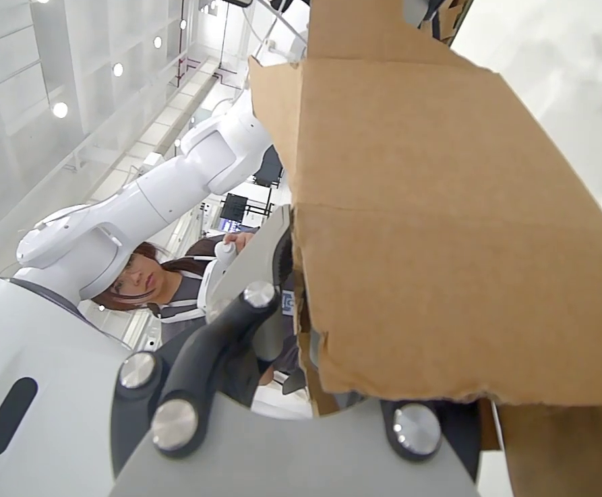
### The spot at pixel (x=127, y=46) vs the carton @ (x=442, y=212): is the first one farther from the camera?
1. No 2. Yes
2.

